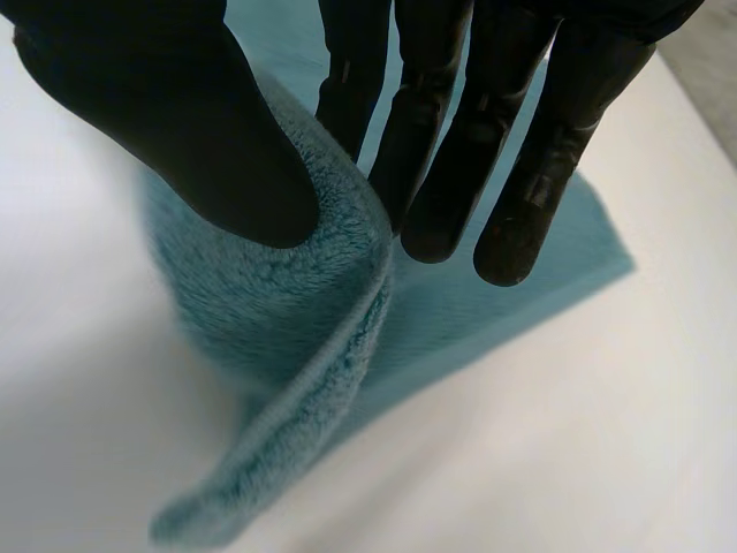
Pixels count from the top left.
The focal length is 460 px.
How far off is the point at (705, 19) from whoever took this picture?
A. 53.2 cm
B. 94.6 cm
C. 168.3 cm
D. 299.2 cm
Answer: A
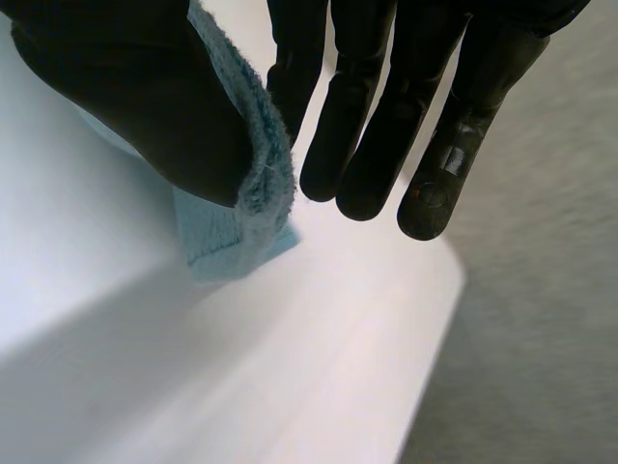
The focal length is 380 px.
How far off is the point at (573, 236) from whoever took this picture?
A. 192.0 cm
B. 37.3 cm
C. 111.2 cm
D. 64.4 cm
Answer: D
